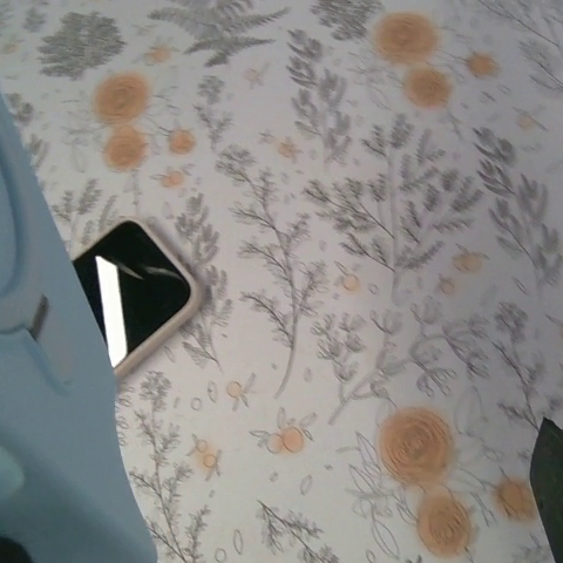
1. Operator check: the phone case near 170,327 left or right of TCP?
left
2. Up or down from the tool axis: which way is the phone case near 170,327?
down
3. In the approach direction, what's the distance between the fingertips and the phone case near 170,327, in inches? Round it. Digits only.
7
